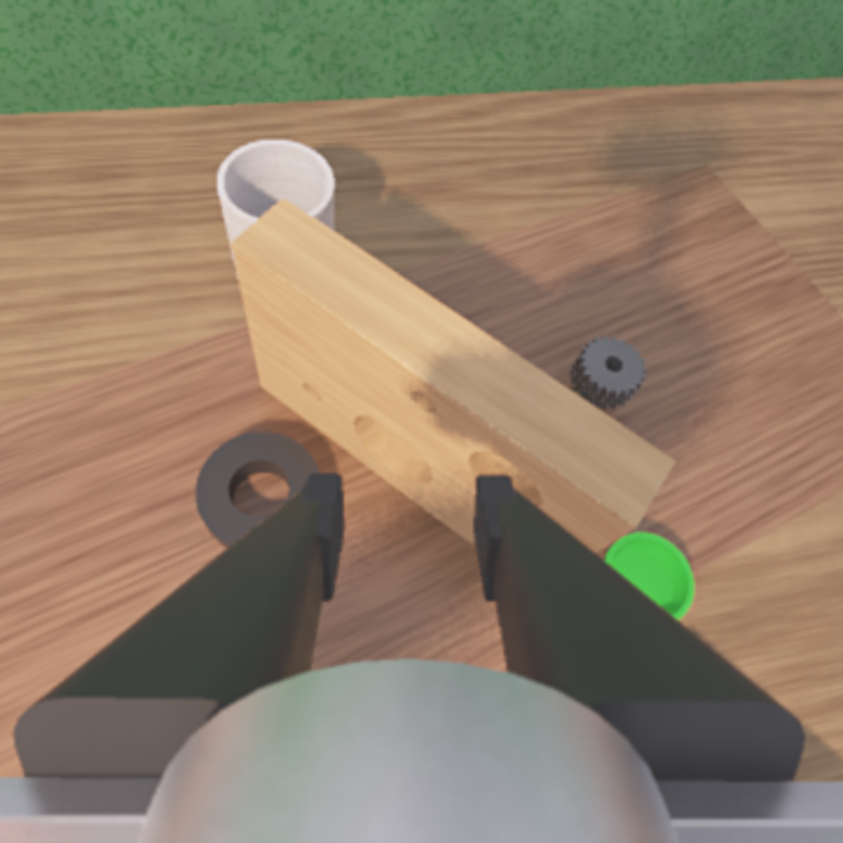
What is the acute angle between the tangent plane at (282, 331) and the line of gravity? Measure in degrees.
0
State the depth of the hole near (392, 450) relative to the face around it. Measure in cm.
1.3
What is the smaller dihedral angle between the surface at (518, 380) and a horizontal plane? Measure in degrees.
0
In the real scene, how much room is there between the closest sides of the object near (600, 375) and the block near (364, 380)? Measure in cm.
8.7
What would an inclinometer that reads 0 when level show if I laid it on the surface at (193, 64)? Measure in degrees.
90
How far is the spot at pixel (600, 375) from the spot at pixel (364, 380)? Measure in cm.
17.2
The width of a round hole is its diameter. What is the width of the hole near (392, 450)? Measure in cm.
5.1
